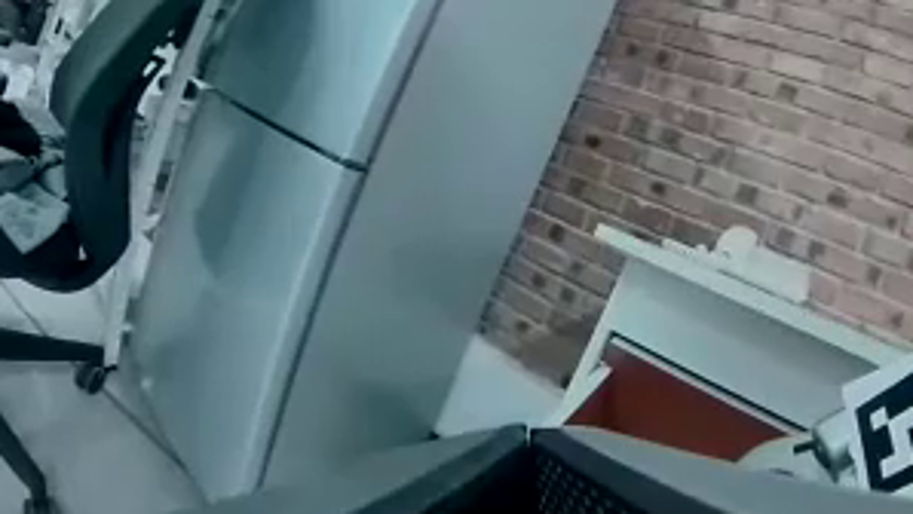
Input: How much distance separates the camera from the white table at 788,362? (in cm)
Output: 34.2
